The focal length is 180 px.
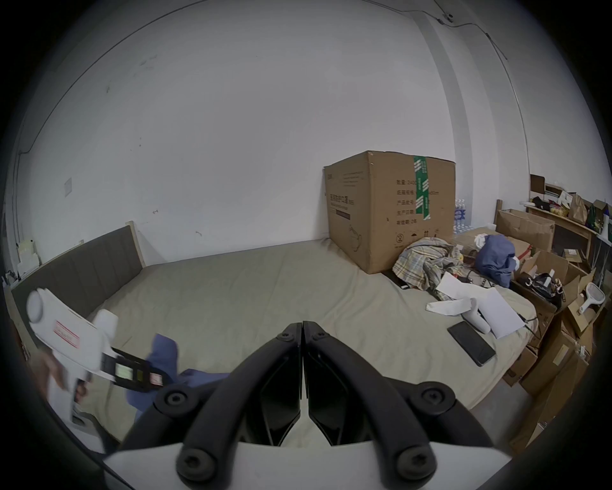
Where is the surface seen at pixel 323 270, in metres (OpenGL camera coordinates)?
(0.078, -0.112, -0.791)

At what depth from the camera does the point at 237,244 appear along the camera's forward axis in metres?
1.193

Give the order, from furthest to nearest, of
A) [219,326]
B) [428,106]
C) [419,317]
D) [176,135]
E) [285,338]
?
[428,106] > [176,135] > [219,326] > [419,317] > [285,338]

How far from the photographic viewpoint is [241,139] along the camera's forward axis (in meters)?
0.986

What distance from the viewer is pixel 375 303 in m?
0.536

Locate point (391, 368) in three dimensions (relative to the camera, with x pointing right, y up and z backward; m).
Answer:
(0.187, -0.267, -0.307)

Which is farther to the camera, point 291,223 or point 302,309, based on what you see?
point 291,223

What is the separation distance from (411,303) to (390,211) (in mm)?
354

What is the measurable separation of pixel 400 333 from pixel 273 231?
0.994 meters

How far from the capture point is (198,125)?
0.894 metres

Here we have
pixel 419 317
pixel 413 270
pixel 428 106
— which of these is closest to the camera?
pixel 419 317

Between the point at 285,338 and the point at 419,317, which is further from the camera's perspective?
the point at 419,317

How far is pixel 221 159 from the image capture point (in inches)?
39.61

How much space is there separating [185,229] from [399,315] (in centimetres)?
132.9

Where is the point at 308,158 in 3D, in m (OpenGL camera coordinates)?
(0.015, 0.567, -1.097)

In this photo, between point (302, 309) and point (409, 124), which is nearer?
point (302, 309)

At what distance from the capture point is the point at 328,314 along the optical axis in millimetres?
515

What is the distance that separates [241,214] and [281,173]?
378 millimetres

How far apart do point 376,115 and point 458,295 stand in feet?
4.161

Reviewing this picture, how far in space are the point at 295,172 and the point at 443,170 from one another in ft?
2.819

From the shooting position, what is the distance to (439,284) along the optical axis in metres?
0.493

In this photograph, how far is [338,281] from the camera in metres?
0.694

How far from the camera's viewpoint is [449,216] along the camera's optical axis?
2.337 ft
